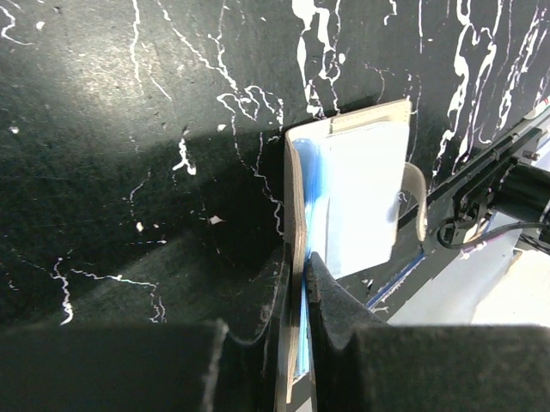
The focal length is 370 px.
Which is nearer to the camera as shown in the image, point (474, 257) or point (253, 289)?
point (253, 289)

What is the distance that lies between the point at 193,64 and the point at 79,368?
121 mm

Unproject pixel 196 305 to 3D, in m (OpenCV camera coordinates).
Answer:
(-0.038, 0.050, 0.187)

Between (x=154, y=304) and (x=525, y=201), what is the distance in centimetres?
39.0

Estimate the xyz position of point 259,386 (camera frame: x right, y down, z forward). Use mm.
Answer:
(-2, 27, 56)

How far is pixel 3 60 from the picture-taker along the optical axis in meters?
0.102

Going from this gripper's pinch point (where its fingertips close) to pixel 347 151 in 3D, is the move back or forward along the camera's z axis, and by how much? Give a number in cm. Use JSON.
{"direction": "forward", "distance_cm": 4.6}

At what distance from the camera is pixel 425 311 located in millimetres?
462

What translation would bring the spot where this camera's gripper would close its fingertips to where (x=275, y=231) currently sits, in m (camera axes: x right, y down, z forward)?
(-0.008, -0.006, 0.053)

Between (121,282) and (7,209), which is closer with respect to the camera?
(7,209)

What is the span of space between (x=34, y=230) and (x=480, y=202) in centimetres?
40.4

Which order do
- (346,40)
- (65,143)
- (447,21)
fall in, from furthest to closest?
(447,21)
(346,40)
(65,143)

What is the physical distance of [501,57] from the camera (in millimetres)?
294

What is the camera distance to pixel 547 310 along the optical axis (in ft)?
2.120

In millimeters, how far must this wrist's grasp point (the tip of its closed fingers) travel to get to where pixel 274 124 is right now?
61

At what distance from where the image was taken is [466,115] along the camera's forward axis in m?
0.297

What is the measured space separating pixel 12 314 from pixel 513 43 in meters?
0.377

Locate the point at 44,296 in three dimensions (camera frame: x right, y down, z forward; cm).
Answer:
(-8.1, 3.2, 13.6)

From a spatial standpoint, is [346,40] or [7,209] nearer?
[7,209]

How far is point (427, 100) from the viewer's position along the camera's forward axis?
0.247 m

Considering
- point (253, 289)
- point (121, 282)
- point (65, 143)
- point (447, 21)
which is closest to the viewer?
point (253, 289)

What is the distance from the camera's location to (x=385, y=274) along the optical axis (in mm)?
326

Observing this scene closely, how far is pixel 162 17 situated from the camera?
12.1 cm

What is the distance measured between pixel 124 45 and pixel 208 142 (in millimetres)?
46

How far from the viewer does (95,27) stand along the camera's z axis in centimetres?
11.1

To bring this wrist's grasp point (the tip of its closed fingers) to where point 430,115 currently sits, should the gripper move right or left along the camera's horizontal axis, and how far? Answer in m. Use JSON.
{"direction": "right", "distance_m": 0.102}

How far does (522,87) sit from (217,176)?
0.354 meters
